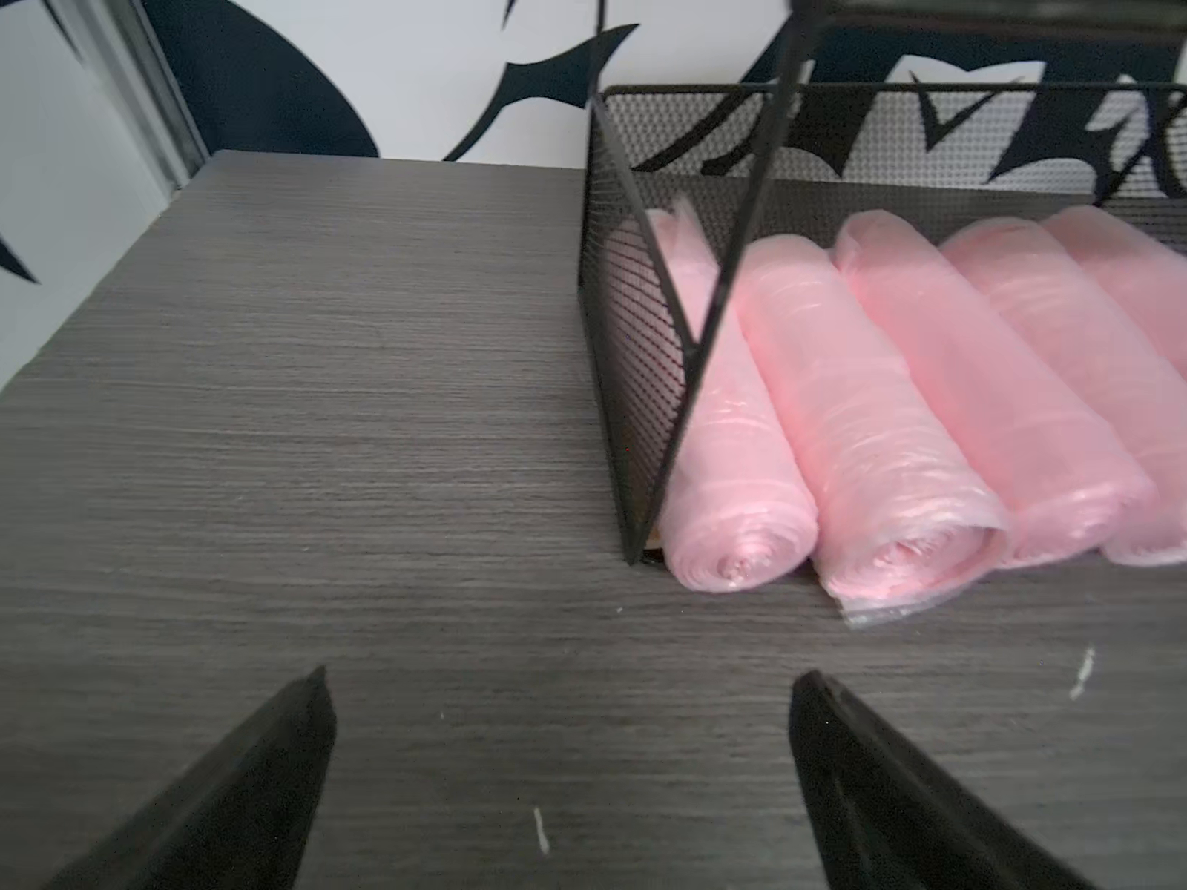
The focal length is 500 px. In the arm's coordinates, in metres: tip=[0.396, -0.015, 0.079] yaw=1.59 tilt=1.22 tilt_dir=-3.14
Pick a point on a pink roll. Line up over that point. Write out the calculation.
Pink roll: at (1045, 452)
Going straight down, the gripper lands at: (543, 778)
Gap right in the image: about 0.148 m
Gap up in the image: about 0.068 m
Image right, in the arm's axes = (cos(yaw), sin(yaw)) = (cos(1.59), sin(1.59)) = (-0.019, 1.000)
Image up, in the arm's axes = (-sin(yaw), cos(yaw)) = (-1.000, -0.019)
Move = gap right * image right + gap up * image up = 0.148 * (-0.019, 1.000) + 0.068 * (-1.000, -0.019) = (-0.071, 0.147) m
Target = tip + move = (0.396, -0.015) + (-0.071, 0.147) = (0.325, 0.132) m
Length of the move = sqrt((-0.071)^2 + 0.147^2) = 0.163 m
Lined up already (within 0.02 m)? 0.163 >= 0.02, so no
